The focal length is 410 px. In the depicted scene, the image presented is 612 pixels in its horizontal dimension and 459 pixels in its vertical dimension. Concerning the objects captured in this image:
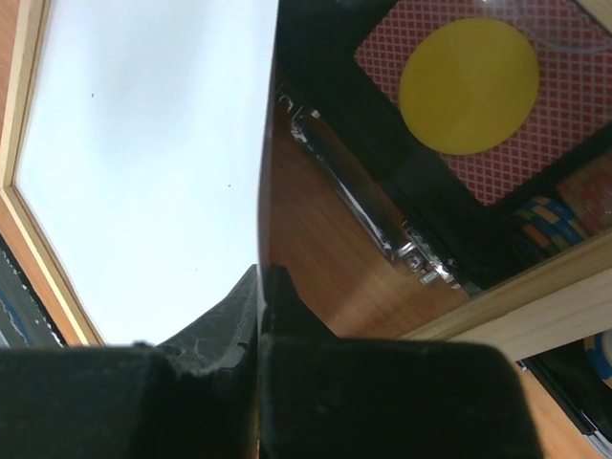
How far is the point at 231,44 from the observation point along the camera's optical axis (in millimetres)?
205

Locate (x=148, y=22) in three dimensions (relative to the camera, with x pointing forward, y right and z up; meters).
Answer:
(0.227, -0.090, 0.118)

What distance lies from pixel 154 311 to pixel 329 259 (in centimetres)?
15.2

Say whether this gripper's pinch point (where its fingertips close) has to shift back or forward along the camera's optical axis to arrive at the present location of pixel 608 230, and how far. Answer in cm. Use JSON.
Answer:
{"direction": "back", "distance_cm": 2.1}

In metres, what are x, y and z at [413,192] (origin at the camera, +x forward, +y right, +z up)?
(0.171, 0.044, 0.015)

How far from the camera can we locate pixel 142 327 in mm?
324

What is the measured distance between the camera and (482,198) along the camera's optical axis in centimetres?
16.9

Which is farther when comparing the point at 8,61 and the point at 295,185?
the point at 8,61

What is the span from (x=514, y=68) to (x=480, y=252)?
0.222 ft

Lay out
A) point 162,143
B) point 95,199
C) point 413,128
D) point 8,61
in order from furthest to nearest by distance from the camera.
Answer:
point 8,61 > point 95,199 > point 162,143 > point 413,128

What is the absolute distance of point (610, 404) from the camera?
0.153 m

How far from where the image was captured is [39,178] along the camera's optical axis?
14.11 inches

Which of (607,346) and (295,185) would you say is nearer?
(607,346)

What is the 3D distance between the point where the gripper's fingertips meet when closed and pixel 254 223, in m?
0.082

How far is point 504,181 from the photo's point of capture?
164 mm

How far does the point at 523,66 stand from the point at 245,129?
128 mm

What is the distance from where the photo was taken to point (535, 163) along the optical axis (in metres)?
0.157

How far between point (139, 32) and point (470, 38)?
183mm

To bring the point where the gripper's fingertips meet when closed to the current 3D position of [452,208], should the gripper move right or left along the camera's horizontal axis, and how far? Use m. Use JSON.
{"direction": "right", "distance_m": 0.075}

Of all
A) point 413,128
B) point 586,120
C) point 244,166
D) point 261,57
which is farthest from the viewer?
point 244,166

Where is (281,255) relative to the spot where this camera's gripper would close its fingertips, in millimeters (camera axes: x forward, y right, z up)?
(108, 0, 1)

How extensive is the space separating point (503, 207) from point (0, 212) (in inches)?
20.57

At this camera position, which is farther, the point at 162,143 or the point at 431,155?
the point at 162,143

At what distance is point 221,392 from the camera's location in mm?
59

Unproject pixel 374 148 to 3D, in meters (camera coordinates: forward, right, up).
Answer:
(0.177, 0.029, 0.034)

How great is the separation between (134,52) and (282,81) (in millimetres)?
110

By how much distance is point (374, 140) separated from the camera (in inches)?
6.97
